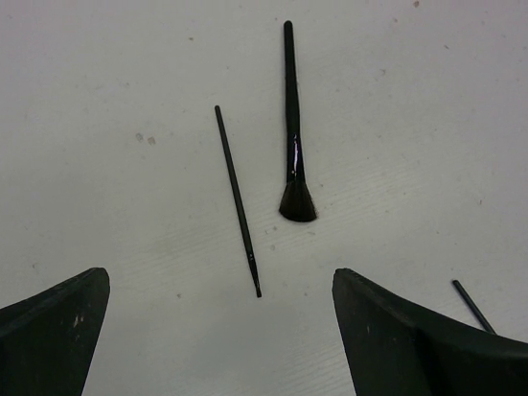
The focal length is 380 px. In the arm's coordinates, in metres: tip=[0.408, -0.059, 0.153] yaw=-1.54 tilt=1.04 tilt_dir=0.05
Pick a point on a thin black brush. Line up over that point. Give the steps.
Thin black brush: at (298, 208)
Where the gripper would land: (233, 285)
Offset right in the picture ≈ 0.052 m
Offset up in the picture ≈ 0.059 m
Picture right, in the arm's axes = (cos(yaw), sin(yaw)) = (cos(-1.54), sin(-1.54)) = (0.031, -1.000)
Picture up, in the arm's axes = (-sin(yaw), cos(yaw)) = (1.000, 0.031)
Move = offset right × picture right + offset up × picture up = 0.052 × (0.031, -1.000) + 0.059 × (1.000, 0.031) = (0.061, -0.050) m
New position = tip + move = (0.408, -0.059) + (0.061, -0.050) = (0.469, -0.109) m
Distance to move = √(0.061² + (-0.050)²) = 0.079 m
Already lined up (within 0.02 m)? 0.079 ≥ 0.02, so no
